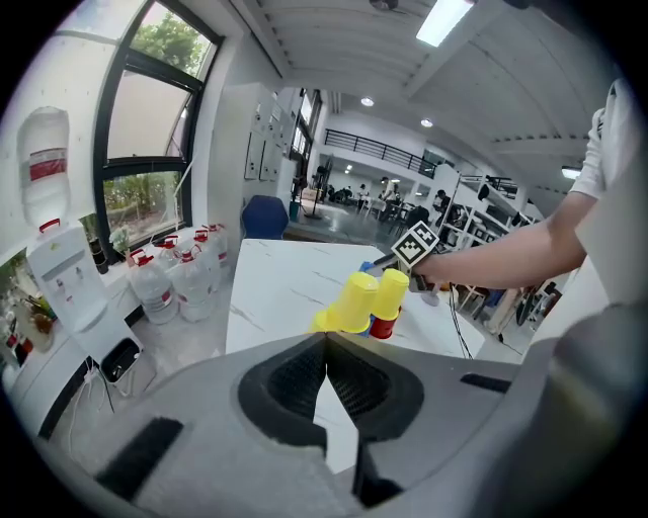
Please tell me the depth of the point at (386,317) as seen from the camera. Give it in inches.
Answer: The point at (386,317) lies at roughly 10.4 in from the camera.
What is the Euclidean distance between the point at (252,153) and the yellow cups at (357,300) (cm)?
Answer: The estimated distance from the yellow cups at (357,300) to the point at (252,153) is 158.9 cm.
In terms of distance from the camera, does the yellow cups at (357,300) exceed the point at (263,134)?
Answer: No.
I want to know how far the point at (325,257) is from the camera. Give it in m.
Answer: The point at (325,257) lies at roughly 0.617 m from the camera.
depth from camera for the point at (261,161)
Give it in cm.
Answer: From the lens, the point at (261,161) is about 138.0 cm away.
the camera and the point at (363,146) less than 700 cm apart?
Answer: Yes.
